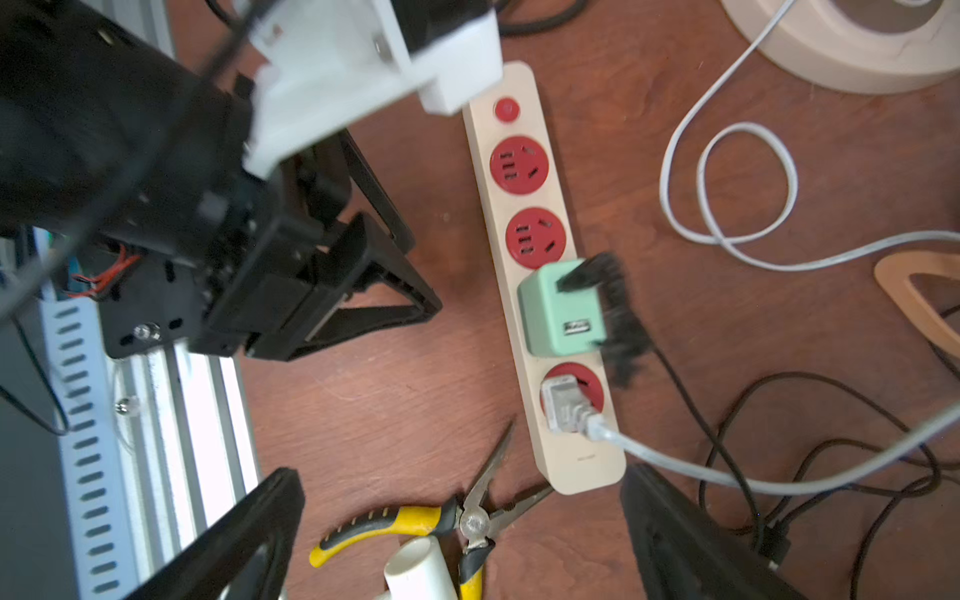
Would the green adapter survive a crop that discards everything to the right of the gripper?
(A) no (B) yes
(A)
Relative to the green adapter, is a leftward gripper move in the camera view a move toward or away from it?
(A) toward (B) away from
(B)
